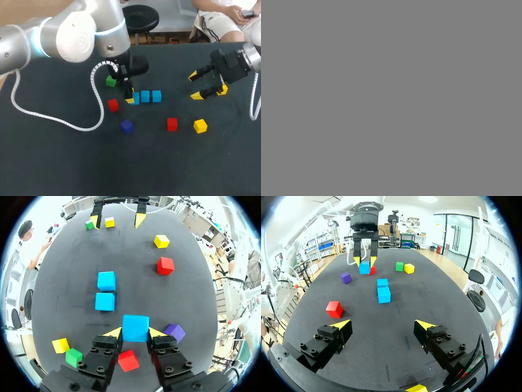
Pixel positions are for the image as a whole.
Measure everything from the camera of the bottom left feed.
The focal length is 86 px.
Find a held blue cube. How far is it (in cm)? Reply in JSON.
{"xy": [135, 327], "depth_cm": 9.4}
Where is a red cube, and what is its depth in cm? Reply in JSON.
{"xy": [128, 361], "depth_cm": 12.0}
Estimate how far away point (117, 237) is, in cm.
21.4
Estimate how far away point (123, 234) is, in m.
0.219
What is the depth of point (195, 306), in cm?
18.6
